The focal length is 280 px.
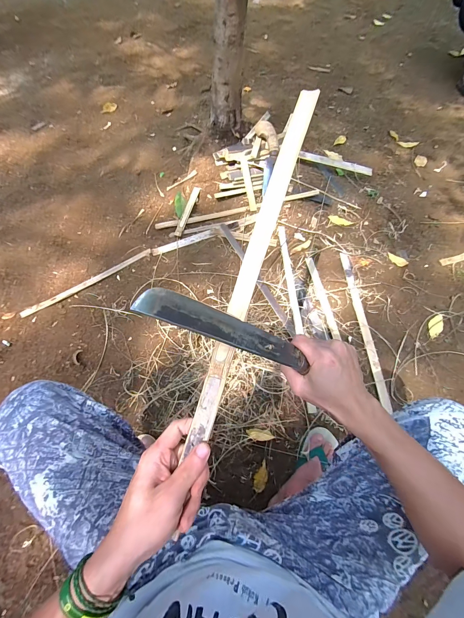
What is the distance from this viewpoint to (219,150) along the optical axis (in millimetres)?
1121

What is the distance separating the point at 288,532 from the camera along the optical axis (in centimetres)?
45.0

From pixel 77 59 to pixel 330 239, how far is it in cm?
213.3

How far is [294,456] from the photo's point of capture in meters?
0.736

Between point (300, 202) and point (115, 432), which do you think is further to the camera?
point (300, 202)

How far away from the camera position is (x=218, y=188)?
44.22 inches

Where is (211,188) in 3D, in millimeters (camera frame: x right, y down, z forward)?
(-82, -491, 1126)

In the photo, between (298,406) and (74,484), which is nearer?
(74,484)

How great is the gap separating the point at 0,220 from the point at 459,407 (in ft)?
5.091

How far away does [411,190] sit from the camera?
4.235 ft

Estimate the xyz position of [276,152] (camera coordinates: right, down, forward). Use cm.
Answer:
(18.3, -64.1, 113.0)

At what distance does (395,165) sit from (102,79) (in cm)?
179.5

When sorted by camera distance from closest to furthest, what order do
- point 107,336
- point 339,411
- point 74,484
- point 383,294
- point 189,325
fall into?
point 189,325, point 339,411, point 74,484, point 107,336, point 383,294

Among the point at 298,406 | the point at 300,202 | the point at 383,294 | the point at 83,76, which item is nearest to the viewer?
the point at 298,406

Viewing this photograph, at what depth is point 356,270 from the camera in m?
1.030

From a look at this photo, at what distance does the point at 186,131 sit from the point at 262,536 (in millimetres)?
1542

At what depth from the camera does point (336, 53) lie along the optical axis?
6.874 feet

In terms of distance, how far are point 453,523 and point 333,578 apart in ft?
0.689

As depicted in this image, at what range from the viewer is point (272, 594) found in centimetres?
34.2

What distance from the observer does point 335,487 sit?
17.62 inches

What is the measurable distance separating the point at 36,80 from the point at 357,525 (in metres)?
2.578

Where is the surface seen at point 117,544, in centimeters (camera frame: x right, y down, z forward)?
(-10.5, 21.7, 25.4)

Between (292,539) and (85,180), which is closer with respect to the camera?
(292,539)
